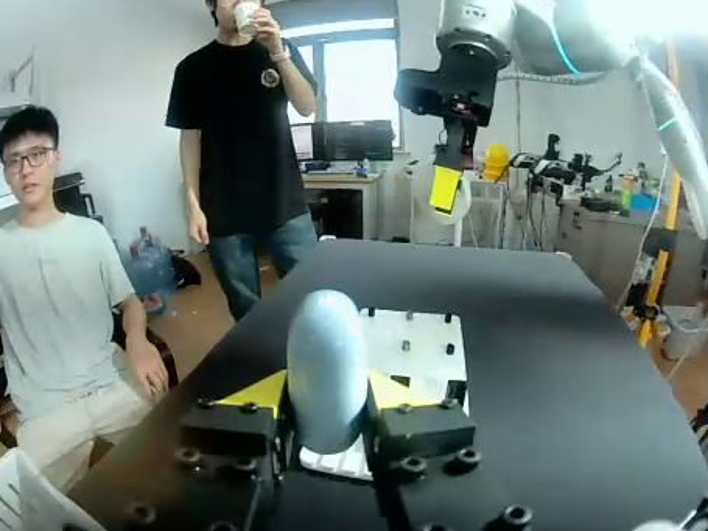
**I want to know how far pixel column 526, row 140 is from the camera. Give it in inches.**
93.9 inches

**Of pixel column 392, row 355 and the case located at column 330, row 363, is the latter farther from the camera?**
no

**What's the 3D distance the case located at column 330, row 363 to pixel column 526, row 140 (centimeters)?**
294.7 centimeters

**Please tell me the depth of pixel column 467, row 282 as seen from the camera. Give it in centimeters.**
62.6 centimeters

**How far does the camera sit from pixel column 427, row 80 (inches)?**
11.6 inches

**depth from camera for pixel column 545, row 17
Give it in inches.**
10.1 inches

